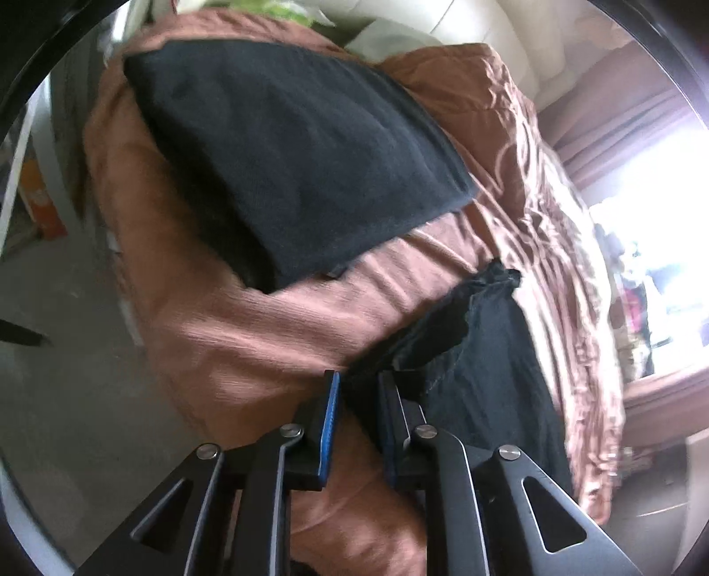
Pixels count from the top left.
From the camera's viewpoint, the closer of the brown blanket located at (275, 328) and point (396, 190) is the brown blanket located at (275, 328).
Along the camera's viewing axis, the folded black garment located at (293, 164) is 11.9 cm out.
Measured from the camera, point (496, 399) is 20.6 cm away.
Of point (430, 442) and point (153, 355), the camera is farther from point (153, 355).
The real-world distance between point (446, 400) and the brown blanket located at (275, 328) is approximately 12.2 cm.
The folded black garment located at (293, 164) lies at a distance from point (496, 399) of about 23.2 cm.
